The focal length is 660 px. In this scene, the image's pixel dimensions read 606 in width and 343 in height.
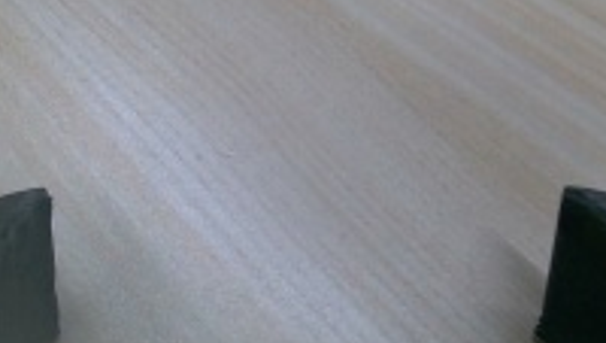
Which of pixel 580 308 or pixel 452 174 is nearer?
pixel 580 308

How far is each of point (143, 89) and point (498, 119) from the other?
2.67 inches

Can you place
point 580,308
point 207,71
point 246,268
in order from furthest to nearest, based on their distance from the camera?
point 207,71
point 246,268
point 580,308

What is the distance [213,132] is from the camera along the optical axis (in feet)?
0.401

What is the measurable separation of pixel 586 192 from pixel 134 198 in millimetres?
71

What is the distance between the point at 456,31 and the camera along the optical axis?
139 millimetres

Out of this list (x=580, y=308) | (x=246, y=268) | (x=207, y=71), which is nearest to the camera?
(x=580, y=308)

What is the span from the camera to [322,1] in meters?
0.141

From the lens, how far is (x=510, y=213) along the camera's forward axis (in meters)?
0.118

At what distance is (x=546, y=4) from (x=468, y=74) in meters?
0.027

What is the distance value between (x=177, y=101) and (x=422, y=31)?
5.2 cm

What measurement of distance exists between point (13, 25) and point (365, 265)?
86mm

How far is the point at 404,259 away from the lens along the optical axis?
11.2 centimetres

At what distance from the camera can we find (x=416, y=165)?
0.122 m

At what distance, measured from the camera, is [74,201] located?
11.3cm

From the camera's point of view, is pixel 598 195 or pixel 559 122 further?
pixel 559 122

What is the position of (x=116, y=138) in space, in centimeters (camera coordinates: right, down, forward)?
(-3.5, -0.6, 12.0)

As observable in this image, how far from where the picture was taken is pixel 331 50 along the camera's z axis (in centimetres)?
13.4

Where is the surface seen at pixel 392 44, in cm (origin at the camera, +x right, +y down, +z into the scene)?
(1.8, -2.6, 13.6)

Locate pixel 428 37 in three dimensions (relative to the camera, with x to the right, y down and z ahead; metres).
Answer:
(0.025, -0.027, 0.137)

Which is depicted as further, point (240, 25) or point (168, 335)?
point (240, 25)

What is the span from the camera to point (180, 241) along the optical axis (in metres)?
0.111

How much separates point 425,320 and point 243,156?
4.2 centimetres
